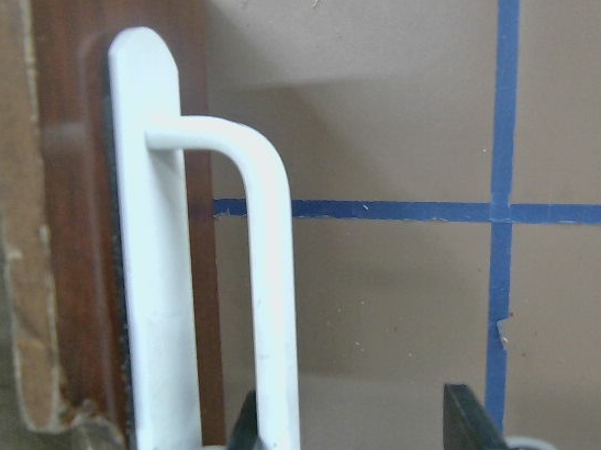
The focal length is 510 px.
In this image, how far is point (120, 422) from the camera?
12.4 cm

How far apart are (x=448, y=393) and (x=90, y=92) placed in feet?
0.412

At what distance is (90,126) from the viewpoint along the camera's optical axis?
11.5 cm

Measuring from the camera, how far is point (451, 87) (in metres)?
0.251

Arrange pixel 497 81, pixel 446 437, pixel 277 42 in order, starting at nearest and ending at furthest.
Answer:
pixel 446 437
pixel 497 81
pixel 277 42

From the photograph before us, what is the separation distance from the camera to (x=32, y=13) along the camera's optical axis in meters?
0.101

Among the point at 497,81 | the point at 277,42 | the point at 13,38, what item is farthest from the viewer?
the point at 277,42

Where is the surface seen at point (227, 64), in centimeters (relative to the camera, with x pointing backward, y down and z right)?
(-28.4, -8.9, -4.0)

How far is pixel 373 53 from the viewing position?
26.1 centimetres

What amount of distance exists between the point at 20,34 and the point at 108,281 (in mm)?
55

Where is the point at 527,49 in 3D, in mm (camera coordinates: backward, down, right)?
(-239, -85, 109)

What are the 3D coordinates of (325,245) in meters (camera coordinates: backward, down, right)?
(-0.280, 0.011, 0.014)

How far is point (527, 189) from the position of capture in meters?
0.246

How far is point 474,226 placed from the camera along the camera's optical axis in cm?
25.6

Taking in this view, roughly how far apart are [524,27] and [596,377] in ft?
0.577

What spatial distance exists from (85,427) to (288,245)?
62mm

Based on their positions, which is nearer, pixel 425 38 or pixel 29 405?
pixel 29 405

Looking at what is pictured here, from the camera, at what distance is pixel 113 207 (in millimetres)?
122

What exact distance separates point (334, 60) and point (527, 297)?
0.158 meters

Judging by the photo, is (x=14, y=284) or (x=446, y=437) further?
(x=446, y=437)

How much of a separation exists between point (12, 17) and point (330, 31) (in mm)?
191

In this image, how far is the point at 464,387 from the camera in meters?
0.149

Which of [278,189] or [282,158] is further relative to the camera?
[282,158]
